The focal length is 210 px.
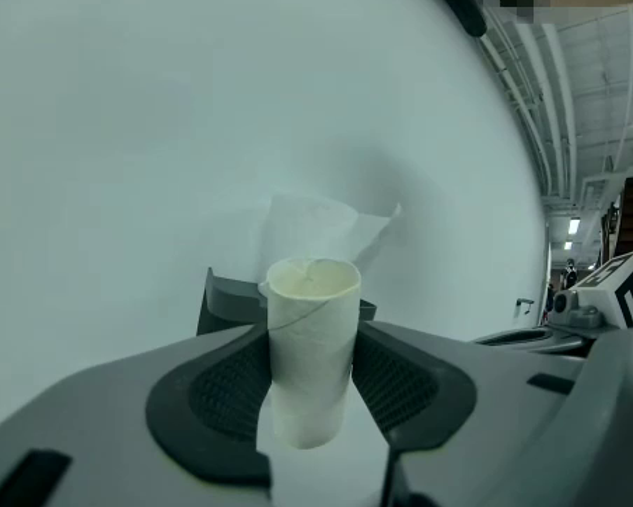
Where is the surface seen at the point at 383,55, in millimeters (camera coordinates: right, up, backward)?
(150, 414, -326)

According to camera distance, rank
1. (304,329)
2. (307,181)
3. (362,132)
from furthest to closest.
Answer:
(362,132) → (307,181) → (304,329)

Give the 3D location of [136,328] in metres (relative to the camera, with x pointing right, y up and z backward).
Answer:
(-0.193, -0.088, -0.184)

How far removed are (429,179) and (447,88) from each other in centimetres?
37.0

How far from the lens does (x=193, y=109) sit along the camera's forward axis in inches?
7.27

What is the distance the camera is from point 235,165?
0.722 feet

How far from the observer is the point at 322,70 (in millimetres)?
260

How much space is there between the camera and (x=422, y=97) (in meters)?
0.40

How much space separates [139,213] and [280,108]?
215 mm

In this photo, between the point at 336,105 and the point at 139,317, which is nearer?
the point at 139,317

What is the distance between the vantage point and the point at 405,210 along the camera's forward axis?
37.8 cm

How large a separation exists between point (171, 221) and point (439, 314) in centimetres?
57.0

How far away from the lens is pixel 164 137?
6.88 inches

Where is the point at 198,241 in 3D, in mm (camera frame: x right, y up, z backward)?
(-128, 11, -210)

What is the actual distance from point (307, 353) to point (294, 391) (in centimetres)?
2.7

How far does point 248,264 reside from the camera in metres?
0.24

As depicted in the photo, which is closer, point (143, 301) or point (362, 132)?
point (143, 301)

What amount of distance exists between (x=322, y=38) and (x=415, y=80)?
267 mm

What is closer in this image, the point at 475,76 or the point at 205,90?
the point at 205,90

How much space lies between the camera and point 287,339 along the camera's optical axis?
0.275 ft

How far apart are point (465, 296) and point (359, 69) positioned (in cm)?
64.7

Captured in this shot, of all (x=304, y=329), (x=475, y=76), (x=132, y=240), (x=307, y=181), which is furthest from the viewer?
(x=475, y=76)

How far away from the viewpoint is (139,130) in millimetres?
159
